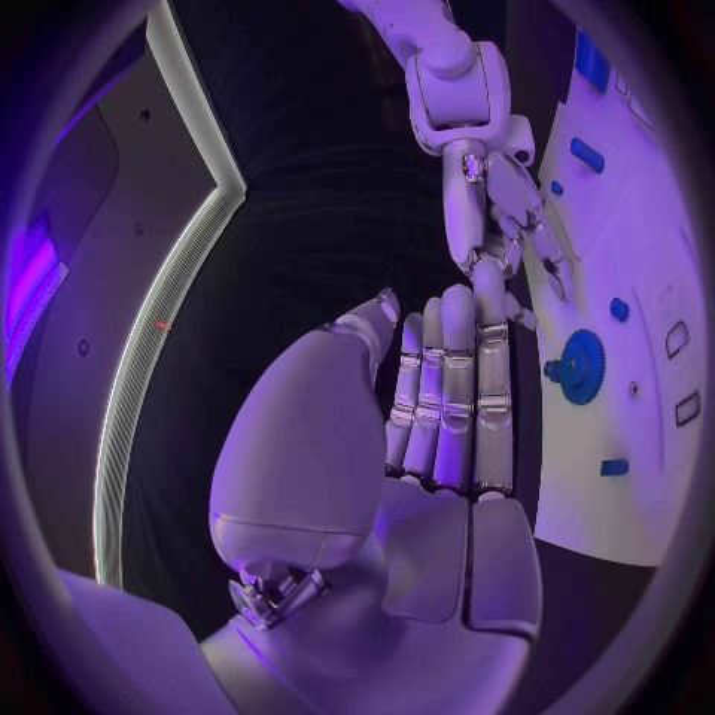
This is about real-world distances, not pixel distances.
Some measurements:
The estimated distance from point (x=201, y=332) to point (x=262, y=304) is 40.4 centimeters.
The camera is separated from point (x=186, y=242) by 94.6 centimeters.
From the viewpoint of this photo, point (x=210, y=209) is 103.5 centimeters away.
Along the camera's viewing axis, point (x=195, y=373) is 83.1 centimeters out.
